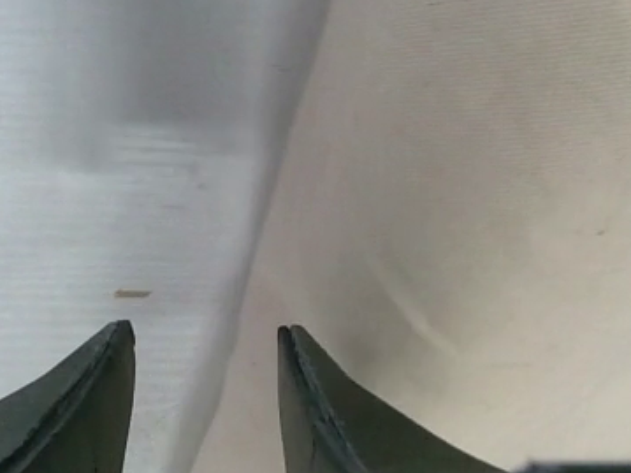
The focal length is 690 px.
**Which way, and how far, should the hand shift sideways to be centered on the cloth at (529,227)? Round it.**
0.09 m to the right

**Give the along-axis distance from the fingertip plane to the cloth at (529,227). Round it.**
0.06 m

